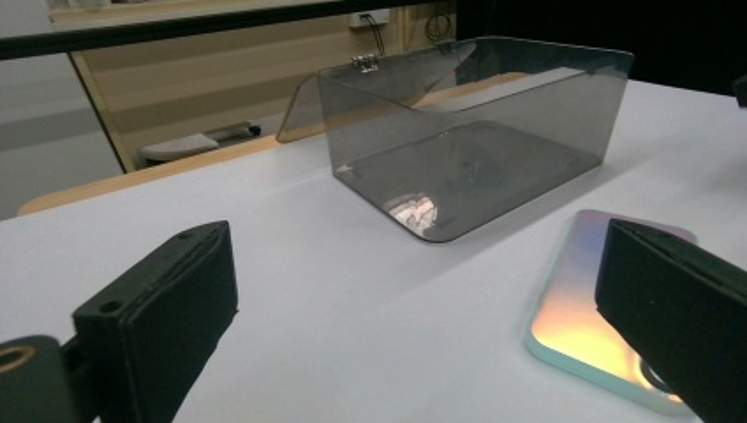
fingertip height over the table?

About 0.104 m.

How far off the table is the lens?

About 0.172 m.

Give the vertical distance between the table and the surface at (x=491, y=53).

About 0.082 m.

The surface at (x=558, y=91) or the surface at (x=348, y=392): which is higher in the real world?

The surface at (x=558, y=91).

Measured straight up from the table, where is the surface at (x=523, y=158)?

About 0.046 m.

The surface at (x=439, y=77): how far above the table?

About 0.066 m.

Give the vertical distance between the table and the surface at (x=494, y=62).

About 0.073 m.

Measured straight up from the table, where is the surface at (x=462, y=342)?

About 0.000 m.

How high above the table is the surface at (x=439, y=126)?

About 0.091 m.

